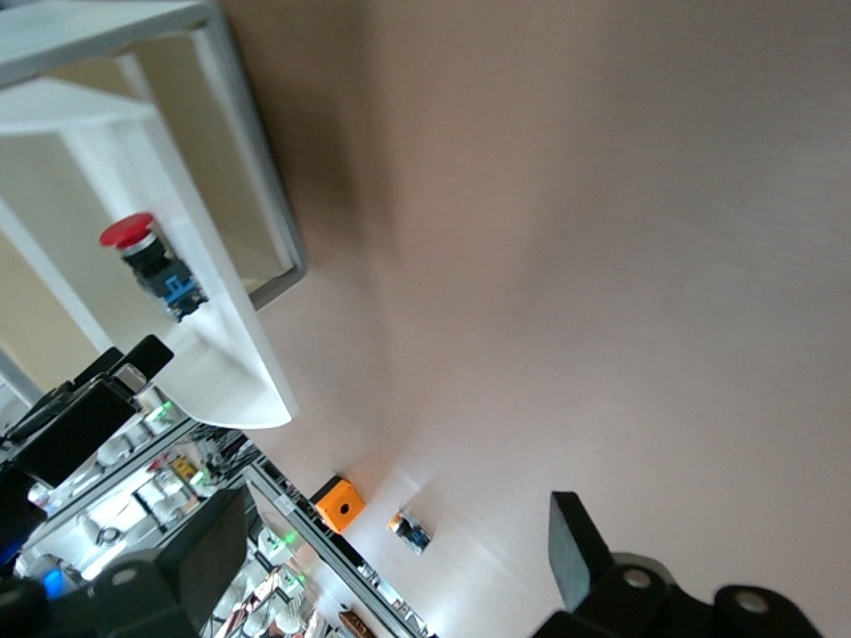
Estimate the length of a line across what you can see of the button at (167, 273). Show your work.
True size: about 7.9 cm
Endpoints: (119, 222), (199, 307)
Size in pixels = sqrt((199 - 119)^2 + (307 - 222)^2) = 117 px
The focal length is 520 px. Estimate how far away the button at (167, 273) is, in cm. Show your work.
Depth = focal length * true size / size in pixels = 520 * 7.9 / 117 = 35.1 cm
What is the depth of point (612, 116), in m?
0.26
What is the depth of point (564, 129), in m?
0.28
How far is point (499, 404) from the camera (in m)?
0.49
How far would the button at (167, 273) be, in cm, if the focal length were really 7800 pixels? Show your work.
Depth = focal length * true size / size in pixels = 7800 * 7.9 / 117 = 526.7 cm
